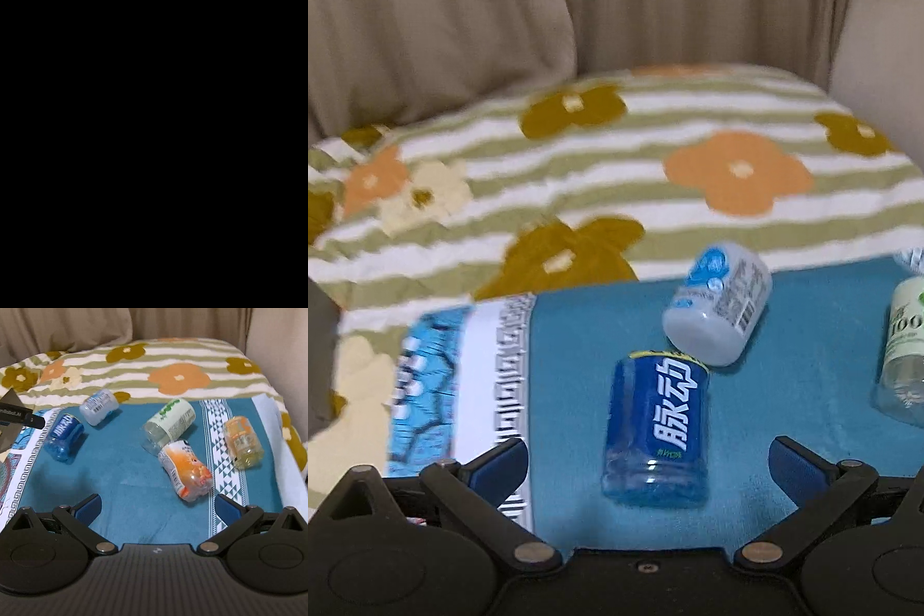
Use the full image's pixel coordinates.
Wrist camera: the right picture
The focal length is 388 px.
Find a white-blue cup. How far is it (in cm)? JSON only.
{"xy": [716, 302], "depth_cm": 24.8}
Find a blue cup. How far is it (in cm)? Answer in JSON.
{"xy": [656, 429], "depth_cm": 20.7}
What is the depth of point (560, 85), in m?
0.878
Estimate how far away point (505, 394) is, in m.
0.287
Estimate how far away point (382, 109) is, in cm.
90.3
